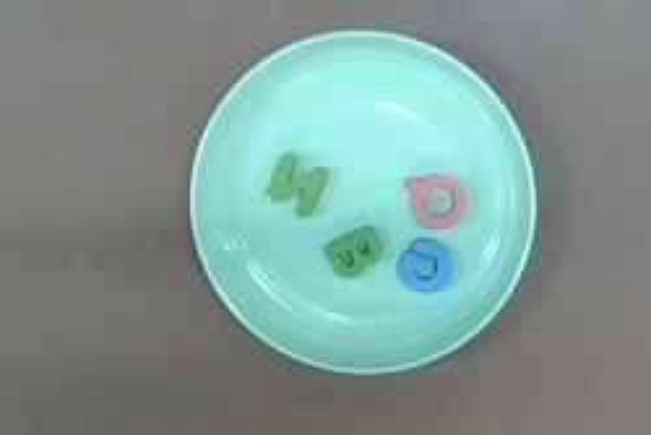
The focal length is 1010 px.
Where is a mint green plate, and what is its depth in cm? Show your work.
Location: (363, 170)
Edge pixels: (191, 203), (535, 203)
Size in pixels = 535 - 191 = 344 px
Real size ~ 19.7 cm
Depth = focal length * real size / size in pixels = 1010 * 19.7 / 344 = 57.8 cm
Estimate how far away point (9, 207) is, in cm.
60.6
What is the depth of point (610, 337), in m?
0.62
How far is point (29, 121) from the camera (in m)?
0.60
